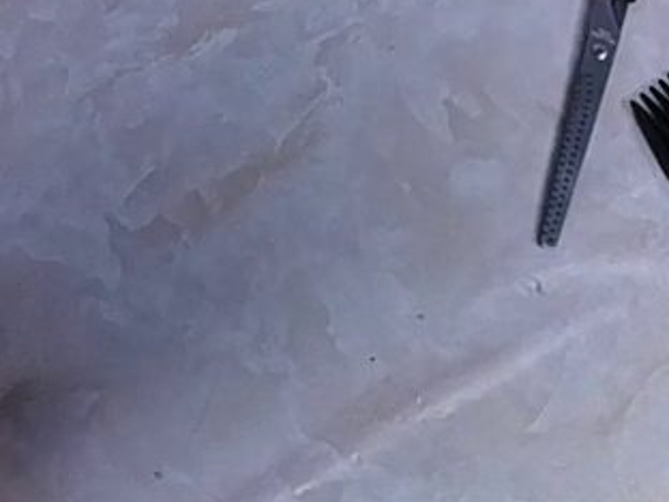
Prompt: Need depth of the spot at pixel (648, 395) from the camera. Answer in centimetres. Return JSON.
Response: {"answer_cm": 21.8}

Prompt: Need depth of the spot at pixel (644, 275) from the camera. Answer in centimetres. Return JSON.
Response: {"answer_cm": 22.4}

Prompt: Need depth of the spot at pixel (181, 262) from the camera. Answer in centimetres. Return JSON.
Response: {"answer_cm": 22.3}

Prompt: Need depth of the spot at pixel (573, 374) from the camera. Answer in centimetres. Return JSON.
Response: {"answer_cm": 21.9}

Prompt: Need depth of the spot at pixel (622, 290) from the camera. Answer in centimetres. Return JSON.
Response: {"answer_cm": 22.3}

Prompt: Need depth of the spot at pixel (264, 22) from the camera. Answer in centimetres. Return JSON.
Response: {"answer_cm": 23.5}

